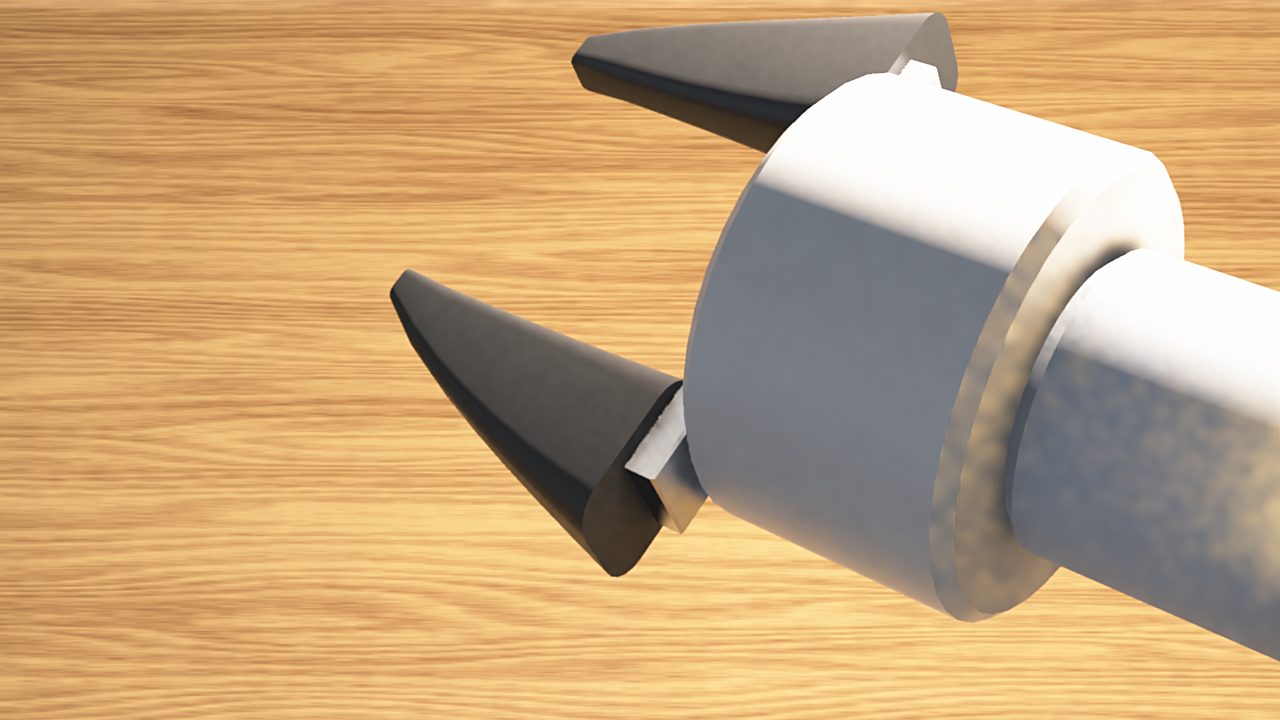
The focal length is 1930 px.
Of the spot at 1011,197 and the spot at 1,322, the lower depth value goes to the spot at 1011,197.
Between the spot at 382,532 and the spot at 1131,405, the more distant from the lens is the spot at 382,532.
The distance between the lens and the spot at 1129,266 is 28.7 cm.
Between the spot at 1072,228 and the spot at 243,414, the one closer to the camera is the spot at 1072,228.
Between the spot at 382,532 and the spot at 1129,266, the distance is 50.7 cm.
